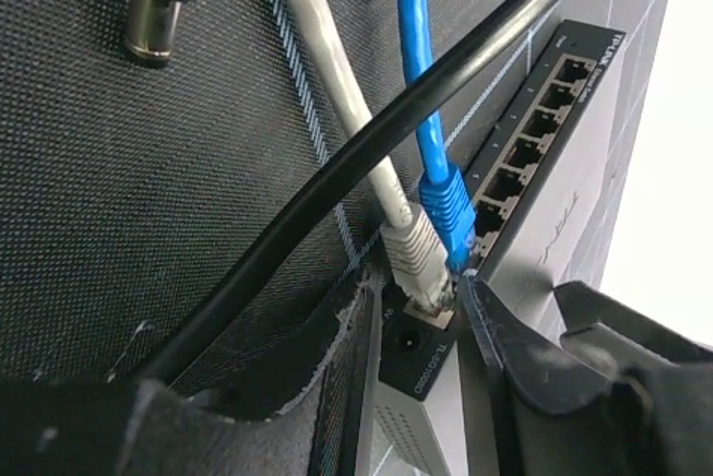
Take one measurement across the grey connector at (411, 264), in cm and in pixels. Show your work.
Physical size ≈ 1.4 cm
Opposite edges: (393, 273), (443, 249)
Size in the image = √((443 − 393)² + (273 − 249)²) = 55 px
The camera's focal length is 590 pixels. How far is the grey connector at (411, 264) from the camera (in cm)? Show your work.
Distance from the camera = focal length × physical size ÷ size in the image = 590 × 1.4 ÷ 55 = 15.0 cm
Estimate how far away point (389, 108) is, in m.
0.093
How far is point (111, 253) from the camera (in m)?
0.081
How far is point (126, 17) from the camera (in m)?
0.071
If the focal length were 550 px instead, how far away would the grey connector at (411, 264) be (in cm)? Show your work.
Distance from the camera = focal length × physical size ÷ size in the image = 550 × 1.4 ÷ 55 = 14.0 cm
